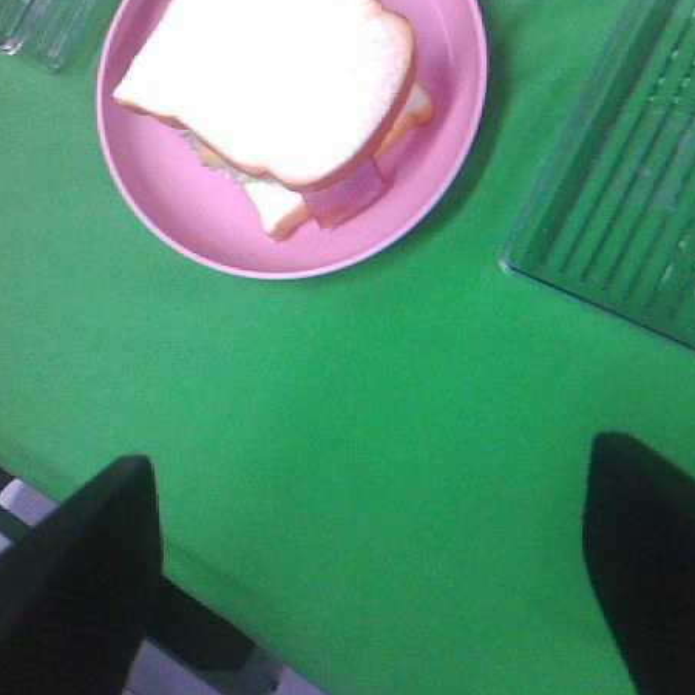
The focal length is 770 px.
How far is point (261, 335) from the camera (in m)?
0.420
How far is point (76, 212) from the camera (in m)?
0.452
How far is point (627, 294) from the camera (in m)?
0.382
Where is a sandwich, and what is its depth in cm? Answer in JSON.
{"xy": [272, 61], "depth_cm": 37.8}
